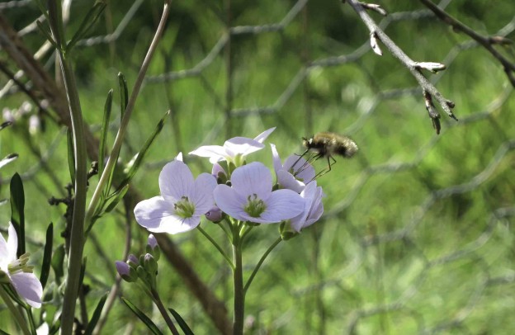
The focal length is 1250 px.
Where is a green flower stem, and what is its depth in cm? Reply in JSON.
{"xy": [261, 263], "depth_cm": 23.3}
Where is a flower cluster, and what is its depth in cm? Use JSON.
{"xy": [233, 191], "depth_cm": 23.1}
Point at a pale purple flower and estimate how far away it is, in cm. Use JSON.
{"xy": [257, 196], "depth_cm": 23.7}
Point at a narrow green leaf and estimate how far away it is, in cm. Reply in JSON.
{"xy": [104, 131], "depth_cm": 23.4}
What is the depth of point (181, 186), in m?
0.238
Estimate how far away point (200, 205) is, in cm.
23.5
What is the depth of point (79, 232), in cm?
22.3
